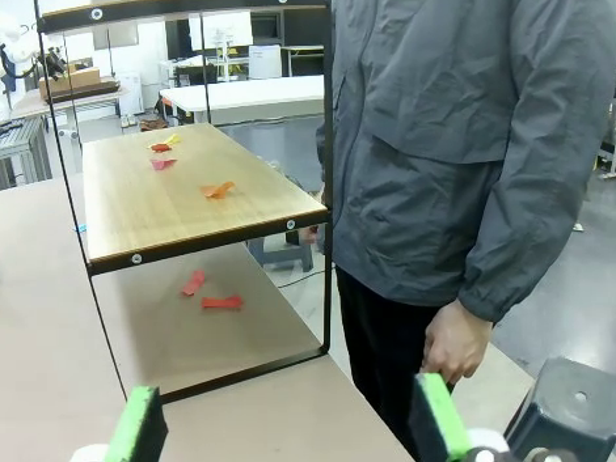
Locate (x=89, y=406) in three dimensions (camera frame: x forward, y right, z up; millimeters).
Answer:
(397, -208, -168)

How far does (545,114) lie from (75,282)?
2.013ft

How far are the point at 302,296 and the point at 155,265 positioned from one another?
1515 millimetres

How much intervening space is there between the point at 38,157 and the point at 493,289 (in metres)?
2.638

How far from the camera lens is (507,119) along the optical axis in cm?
46.7

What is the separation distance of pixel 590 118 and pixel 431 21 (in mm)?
195

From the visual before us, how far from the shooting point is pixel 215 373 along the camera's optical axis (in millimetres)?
447

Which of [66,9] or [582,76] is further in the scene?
[582,76]

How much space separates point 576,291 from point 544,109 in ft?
6.168

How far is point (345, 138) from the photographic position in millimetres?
644

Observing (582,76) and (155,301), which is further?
(155,301)

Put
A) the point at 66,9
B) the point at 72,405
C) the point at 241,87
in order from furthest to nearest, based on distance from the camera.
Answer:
1. the point at 241,87
2. the point at 72,405
3. the point at 66,9

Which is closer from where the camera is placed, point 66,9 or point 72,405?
point 66,9

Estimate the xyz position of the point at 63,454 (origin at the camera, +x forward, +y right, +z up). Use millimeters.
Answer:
(339, -211, -195)

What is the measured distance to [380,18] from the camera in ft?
1.736

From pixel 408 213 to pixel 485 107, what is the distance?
0.157 metres

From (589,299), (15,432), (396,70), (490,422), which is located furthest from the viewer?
(589,299)

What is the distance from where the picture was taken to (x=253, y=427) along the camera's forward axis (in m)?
0.386

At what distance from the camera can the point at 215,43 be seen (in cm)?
523.1

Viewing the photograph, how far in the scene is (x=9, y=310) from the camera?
1.742ft

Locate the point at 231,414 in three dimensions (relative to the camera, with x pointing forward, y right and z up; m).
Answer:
(0.399, -0.068, -0.165)

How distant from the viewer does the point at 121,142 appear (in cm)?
63.0

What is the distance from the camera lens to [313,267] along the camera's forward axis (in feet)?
7.947
